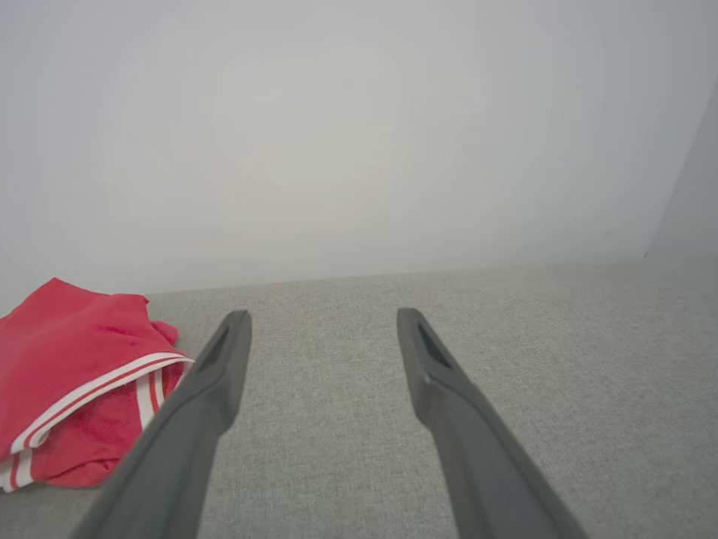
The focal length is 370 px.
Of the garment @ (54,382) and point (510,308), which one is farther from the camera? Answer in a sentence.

As for point (510,308) and the garment @ (54,382), the farther away is point (510,308).

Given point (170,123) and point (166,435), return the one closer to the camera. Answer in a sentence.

Comparing how far point (170,123) and point (166,435) are from the camera, the nearer is point (166,435).

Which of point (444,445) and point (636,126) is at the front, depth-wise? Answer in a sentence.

Of point (444,445) and point (636,126), the one in front from the camera's view is point (444,445).

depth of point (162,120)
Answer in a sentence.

The range from the camera to point (162,120) is 0.45 m.

